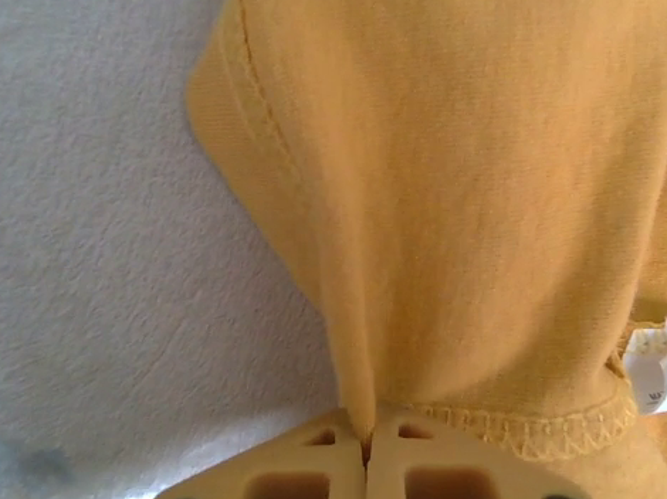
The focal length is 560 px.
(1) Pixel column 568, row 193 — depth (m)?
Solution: 0.085 meters
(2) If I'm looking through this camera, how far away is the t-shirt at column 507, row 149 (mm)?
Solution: 80 millimeters
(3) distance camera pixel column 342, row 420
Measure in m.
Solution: 0.086 meters
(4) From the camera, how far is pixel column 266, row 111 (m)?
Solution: 0.081 meters
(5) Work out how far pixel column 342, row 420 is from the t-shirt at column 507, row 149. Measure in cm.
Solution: 4.8 centimeters
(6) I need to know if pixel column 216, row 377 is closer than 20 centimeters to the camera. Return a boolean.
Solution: true
